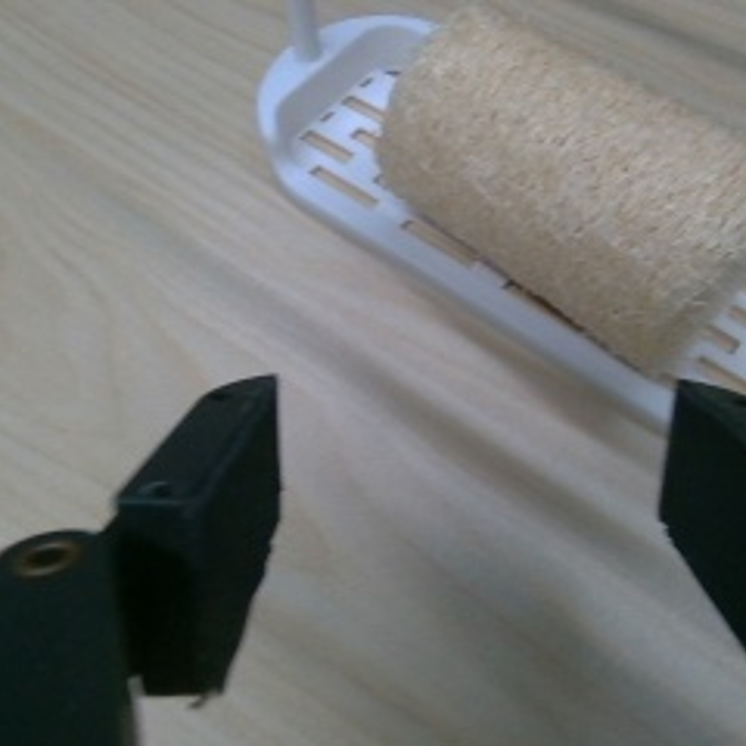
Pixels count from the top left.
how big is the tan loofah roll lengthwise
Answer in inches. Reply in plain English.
It comes to about 3.2 inches.
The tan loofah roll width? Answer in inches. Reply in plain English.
Somewhere near 1.8 inches.
